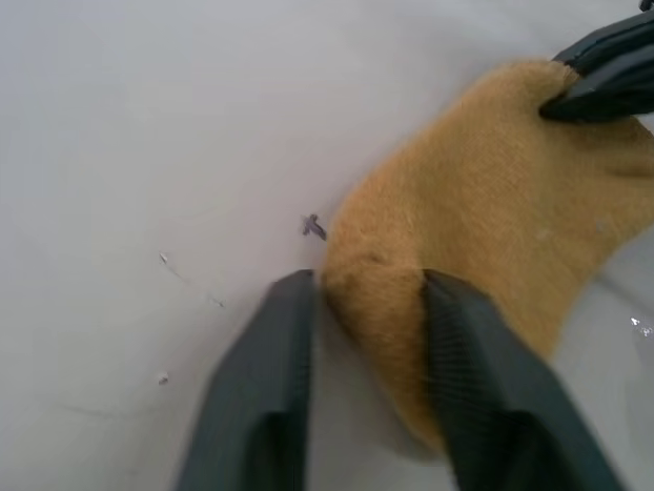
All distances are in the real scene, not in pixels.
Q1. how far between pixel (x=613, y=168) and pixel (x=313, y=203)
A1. 11.0 centimeters

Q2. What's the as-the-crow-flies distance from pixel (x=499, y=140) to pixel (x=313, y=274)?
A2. 7.7 centimeters

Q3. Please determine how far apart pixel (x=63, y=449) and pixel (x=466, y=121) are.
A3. 13.0 centimeters

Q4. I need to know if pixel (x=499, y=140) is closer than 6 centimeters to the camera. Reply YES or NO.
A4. NO

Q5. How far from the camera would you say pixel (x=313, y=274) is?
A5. 9.7 centimeters

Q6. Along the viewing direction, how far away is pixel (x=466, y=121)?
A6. 12.9 centimeters

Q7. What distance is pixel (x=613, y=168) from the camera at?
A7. 14.5 centimeters

